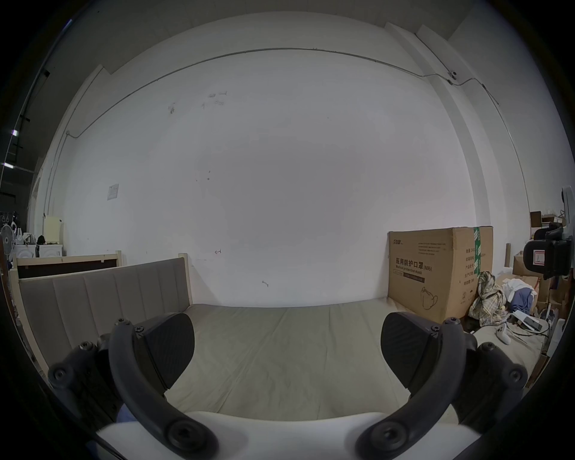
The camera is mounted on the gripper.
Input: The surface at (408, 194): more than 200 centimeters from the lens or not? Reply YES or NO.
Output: NO
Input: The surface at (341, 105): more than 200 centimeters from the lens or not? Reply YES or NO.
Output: NO
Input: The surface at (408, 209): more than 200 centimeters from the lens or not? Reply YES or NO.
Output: NO
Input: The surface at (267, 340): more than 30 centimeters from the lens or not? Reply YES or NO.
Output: YES
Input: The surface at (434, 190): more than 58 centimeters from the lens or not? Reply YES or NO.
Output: YES
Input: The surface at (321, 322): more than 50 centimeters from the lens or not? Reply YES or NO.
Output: YES
